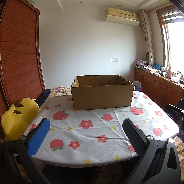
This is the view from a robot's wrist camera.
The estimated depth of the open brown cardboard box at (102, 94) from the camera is 0.39m.
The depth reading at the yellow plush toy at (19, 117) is 0.43m.
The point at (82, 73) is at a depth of 2.12m.
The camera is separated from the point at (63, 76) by 2.11m.
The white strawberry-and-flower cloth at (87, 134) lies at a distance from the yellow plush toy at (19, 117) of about 0.51m.
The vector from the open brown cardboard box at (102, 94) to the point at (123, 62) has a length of 2.01m.
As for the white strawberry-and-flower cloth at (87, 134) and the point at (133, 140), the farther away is the white strawberry-and-flower cloth at (87, 134).
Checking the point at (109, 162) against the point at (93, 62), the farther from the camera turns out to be the point at (93, 62).
